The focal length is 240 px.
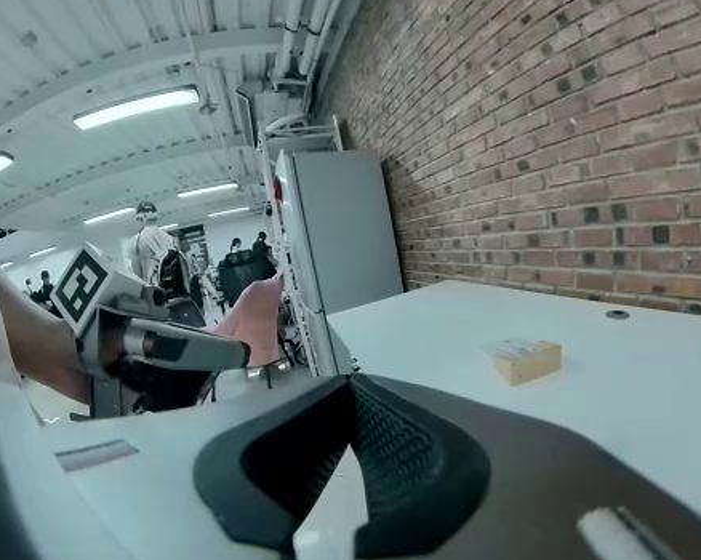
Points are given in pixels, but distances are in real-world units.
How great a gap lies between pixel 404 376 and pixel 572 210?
2.068 ft

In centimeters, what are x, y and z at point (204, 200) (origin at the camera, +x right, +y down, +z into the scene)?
(-244.0, -127.8, 352.6)

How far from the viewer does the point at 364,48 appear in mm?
1148

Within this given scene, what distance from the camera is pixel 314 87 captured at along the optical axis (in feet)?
7.135

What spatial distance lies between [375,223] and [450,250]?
45.4 centimetres

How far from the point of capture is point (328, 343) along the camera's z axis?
1.301 meters

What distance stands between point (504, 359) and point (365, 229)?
3.385 ft

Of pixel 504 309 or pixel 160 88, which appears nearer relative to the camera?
pixel 504 309

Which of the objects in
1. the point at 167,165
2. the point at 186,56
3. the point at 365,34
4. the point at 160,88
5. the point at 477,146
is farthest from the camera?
the point at 167,165

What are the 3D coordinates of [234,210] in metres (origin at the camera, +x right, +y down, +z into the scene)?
(-1.876, -1.099, 3.576)

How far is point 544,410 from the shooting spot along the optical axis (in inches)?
10.56

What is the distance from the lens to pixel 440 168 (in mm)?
953

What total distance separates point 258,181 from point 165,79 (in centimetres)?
208.6

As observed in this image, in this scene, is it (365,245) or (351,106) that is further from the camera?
(351,106)

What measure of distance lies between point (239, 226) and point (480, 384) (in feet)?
12.859

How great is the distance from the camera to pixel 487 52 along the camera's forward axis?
0.534m

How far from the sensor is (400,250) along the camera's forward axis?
1461 millimetres

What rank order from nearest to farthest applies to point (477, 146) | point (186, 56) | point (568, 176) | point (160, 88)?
point (568, 176), point (477, 146), point (186, 56), point (160, 88)

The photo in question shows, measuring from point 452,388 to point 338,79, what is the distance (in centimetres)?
223.7

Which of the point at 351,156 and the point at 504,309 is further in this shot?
the point at 351,156

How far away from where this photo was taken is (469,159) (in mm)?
795

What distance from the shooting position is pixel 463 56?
2.040ft

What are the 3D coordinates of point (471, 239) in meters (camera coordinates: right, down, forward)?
(0.492, -0.161, 0.912)
